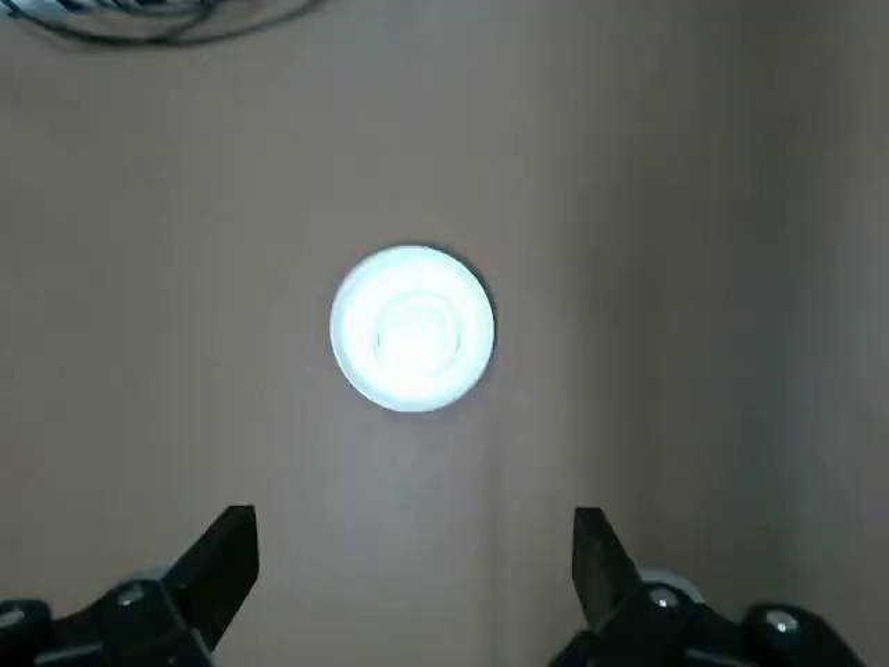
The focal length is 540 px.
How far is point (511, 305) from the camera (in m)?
0.616
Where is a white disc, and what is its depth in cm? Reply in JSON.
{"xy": [411, 316], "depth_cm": 62.1}
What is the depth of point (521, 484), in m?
0.626
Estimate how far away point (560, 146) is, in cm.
60.2
